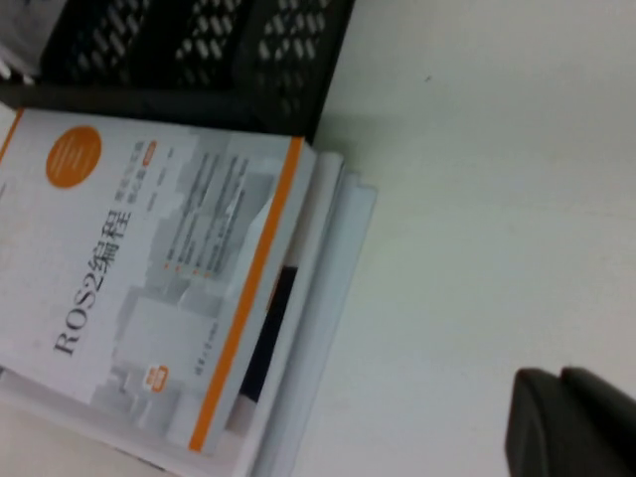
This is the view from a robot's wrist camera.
Query: Estimate depth: the spot at pixel x=95, y=69.
Result: 52.1 cm
Query: The spot at pixel x=52, y=146 nearer to the lens than the black-edged book at x=269, y=337?
Result: No
Query: the spot at pixel x=588, y=348 or the spot at pixel x=421, y=202 nearer to camera
Result: The spot at pixel x=588, y=348
Query: Estimate the real-world distance between the spot at pixel x=421, y=202 and the black-edged book at x=269, y=337.
Result: 12.9 cm
Query: Estimate how far from the lens the spot at pixel x=176, y=331 is.
Result: 34.9 cm
Query: Estimate the camera's range to the spot at pixel x=411, y=46.
Result: 43.6 cm
Query: Where along the depth axis is the spot at pixel x=273, y=451, counting from the camera?
Result: 35.6 cm
Query: Based on this photo, what's the distance between the spot at pixel x=588, y=348 and the spot at pixel x=52, y=146?
Result: 39.1 cm
